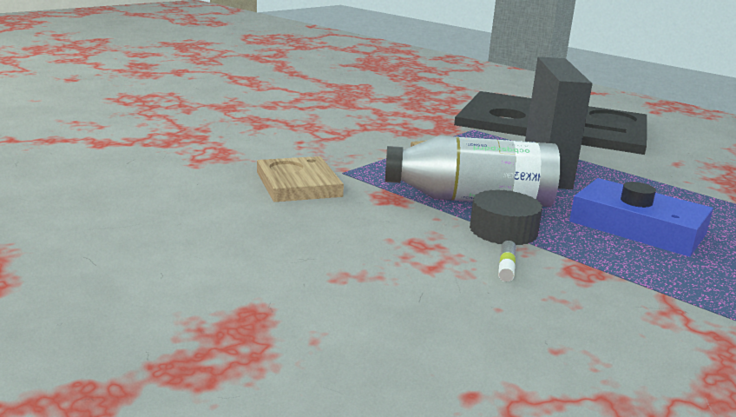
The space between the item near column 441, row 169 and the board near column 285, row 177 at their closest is 3.4 cm.
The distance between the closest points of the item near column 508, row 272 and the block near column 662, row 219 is 8.4 cm.
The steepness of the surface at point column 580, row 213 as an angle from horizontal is 90 degrees.
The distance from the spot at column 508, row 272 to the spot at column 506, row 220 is 5.8 cm.
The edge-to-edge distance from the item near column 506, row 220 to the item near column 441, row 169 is 0.7 cm.
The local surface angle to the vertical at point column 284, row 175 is 84 degrees.
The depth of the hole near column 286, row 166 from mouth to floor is 0.3 cm.
